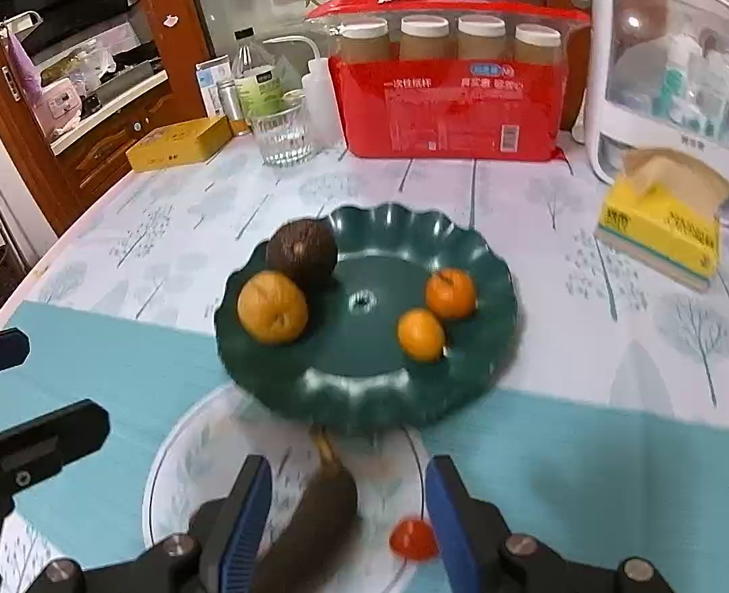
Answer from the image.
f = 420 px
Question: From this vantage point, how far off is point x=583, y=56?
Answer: 48.4 cm

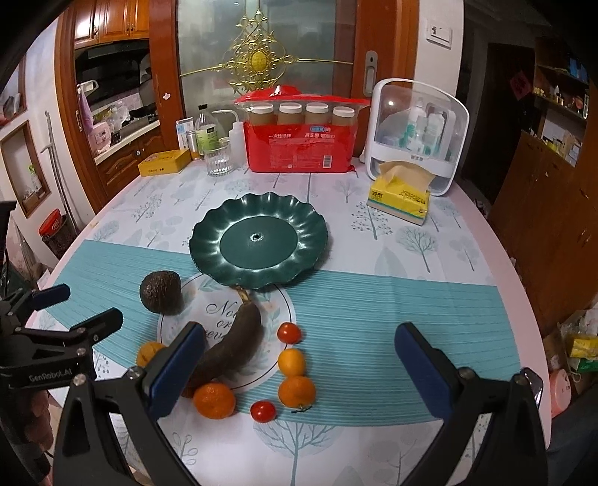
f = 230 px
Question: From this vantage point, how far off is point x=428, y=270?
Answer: 36.1 cm

